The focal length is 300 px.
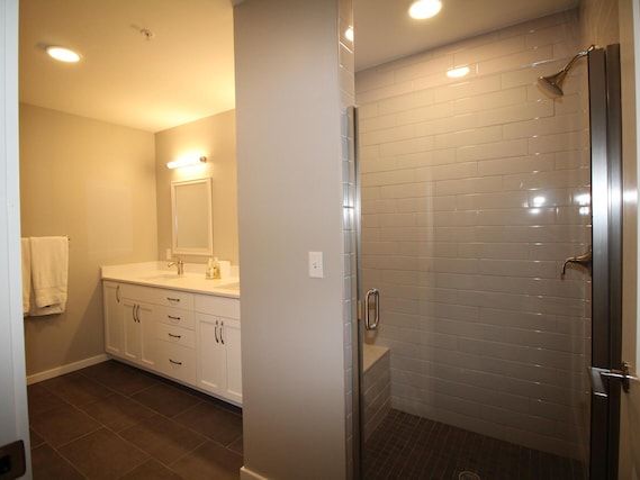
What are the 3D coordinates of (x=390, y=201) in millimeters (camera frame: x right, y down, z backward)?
(519, -279, -2220)

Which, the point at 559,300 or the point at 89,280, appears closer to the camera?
the point at 559,300

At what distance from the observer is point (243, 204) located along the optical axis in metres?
1.64

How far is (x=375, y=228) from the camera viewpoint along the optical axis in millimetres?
2261

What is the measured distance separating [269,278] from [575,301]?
66.5 inches

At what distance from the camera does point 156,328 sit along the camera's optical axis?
9.22 feet

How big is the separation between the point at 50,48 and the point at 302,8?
179cm

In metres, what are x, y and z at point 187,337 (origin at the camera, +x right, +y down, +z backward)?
(-1.12, 0.83, -2.57)

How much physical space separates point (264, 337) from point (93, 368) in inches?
109

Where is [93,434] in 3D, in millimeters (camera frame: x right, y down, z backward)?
(-1592, 1371, -2145)

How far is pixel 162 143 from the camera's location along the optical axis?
3.70 meters

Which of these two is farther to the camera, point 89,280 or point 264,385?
point 89,280

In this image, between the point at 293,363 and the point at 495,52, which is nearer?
the point at 293,363

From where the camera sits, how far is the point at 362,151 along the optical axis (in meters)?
2.20

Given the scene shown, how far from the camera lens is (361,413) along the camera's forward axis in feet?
4.80

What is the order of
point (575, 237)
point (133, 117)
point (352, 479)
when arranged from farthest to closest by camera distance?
point (133, 117), point (575, 237), point (352, 479)

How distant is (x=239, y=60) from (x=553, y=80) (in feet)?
5.60

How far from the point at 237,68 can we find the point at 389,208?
132cm

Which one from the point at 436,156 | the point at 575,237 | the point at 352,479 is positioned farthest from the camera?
the point at 436,156

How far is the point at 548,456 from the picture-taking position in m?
1.73

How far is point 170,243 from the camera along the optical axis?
12.1 ft

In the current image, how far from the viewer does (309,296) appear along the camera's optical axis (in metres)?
1.44

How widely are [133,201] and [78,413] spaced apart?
7.15 ft
